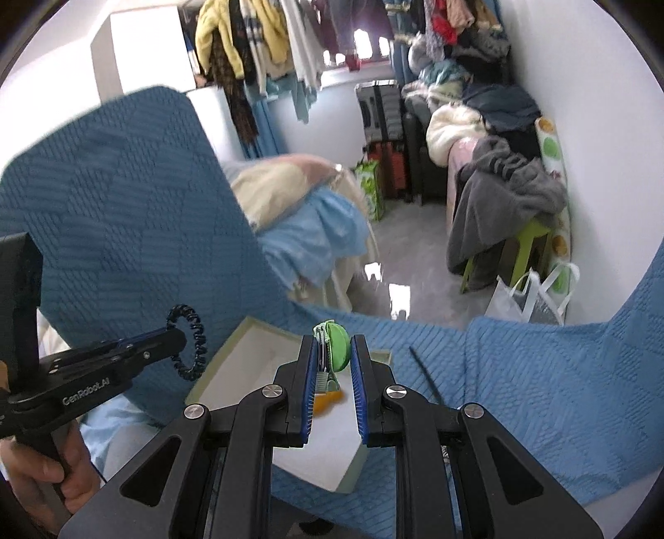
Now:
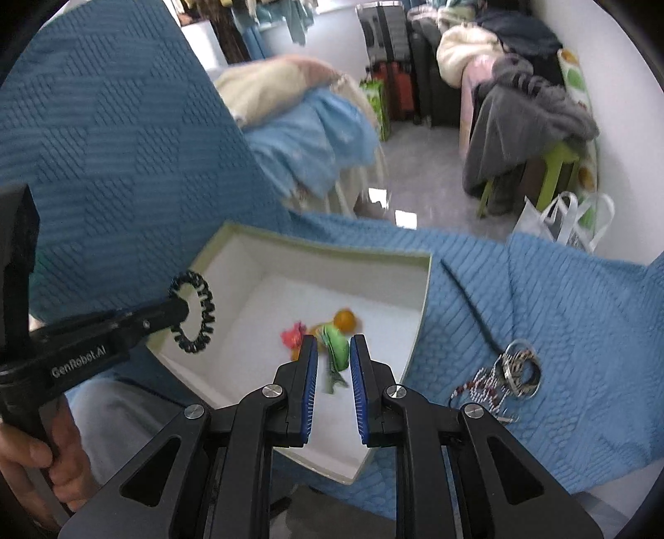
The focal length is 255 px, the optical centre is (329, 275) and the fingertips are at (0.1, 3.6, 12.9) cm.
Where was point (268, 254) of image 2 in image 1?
[277, 343]
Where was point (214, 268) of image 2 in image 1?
[232, 356]
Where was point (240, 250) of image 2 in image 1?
[254, 338]
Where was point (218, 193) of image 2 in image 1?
[240, 290]
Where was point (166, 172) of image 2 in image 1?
[202, 273]
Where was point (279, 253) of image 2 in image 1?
[284, 343]
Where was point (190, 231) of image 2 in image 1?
[218, 321]
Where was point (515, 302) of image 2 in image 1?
[467, 376]
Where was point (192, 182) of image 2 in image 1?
[221, 281]
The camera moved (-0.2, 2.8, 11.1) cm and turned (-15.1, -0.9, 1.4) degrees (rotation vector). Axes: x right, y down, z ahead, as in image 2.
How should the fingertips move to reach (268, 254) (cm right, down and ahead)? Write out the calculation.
Same point in image 1: (277, 343)
Lens distortion: too large to triangulate
Depth by eye: about 30.0 cm
Right of the camera: about -7.4 cm
Down from the camera: about -2.6 cm
Offset = (right, down, depth) - fingertips = (-7.4, -2.6, 30.0) - (0.1, 3.6, 12.9) = (-7.5, -6.2, 17.1) cm
Is that point where the fingertips would close? no
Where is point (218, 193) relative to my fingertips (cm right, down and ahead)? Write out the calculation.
Same point in image 1: (240, 290)
Lens distortion: too large to triangulate
Depth by eye: about 29.5 cm
Right of the camera: about -14.4 cm
Down from the camera: about -10.6 cm
Offset = (right, down, depth) - fingertips = (-14.4, -10.6, 29.5) - (0.1, 3.6, 12.9) = (-14.5, -14.2, 16.6) cm
Is that point where the fingertips would close? no
